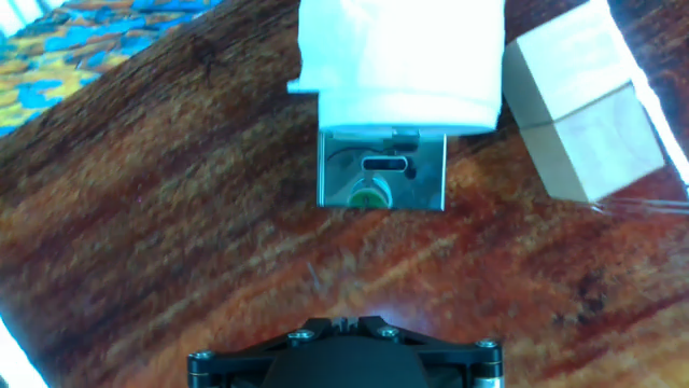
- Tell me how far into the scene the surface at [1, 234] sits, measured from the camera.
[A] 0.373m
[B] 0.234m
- A
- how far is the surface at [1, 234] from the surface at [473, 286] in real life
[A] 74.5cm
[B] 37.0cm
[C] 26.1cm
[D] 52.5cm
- B
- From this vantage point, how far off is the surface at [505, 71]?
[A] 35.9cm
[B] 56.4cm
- A
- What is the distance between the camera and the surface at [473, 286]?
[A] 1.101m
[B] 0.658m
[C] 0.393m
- C
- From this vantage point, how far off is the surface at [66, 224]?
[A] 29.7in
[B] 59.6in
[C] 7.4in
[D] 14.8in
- D
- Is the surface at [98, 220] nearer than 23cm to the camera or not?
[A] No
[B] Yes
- A
